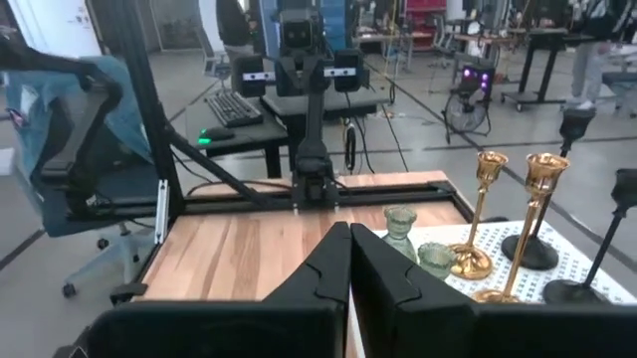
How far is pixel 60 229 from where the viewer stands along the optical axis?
4.566 feet

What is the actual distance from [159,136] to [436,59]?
19.058 ft

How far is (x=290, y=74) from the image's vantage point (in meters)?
0.47

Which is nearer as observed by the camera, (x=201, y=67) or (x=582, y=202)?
(x=582, y=202)

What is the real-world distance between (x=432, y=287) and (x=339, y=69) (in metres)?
0.48

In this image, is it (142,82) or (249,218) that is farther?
(249,218)

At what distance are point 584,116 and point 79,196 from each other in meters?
1.01

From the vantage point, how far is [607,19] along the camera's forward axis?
398.8 centimetres

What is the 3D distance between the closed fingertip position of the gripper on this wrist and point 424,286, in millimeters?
47

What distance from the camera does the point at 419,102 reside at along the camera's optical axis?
4.68m

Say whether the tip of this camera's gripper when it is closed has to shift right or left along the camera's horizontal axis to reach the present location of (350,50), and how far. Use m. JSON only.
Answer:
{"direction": "right", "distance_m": 0.037}

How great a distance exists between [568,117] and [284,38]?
38.6 cm

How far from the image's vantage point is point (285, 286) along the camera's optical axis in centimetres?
6.5

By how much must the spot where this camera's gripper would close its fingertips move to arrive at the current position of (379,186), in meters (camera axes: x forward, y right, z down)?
(0.826, 0.162, -0.003)

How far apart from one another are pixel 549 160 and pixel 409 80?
5499mm

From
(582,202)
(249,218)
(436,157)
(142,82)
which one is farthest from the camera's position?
(436,157)

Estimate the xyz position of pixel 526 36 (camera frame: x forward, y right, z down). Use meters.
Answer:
(4.305, 2.763, -1.940)

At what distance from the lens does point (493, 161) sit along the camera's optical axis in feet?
1.20

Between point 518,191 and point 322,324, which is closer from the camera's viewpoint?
point 322,324

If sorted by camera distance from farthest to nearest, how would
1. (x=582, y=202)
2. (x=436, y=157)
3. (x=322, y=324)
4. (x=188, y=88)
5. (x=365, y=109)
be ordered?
(x=188, y=88) > (x=436, y=157) > (x=582, y=202) > (x=365, y=109) > (x=322, y=324)

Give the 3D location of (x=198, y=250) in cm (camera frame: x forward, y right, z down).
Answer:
(72.2, -27.1, 15.4)

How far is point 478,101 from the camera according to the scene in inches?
142.00

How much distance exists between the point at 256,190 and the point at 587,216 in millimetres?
2483

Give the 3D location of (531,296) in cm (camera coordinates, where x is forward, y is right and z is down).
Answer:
(39.0, 25.7, 14.1)

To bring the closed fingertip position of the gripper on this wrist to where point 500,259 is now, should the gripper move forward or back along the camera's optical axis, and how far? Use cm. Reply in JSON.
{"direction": "forward", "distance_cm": 33.9}

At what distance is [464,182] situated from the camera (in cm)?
272.9

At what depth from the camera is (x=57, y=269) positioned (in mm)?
1896
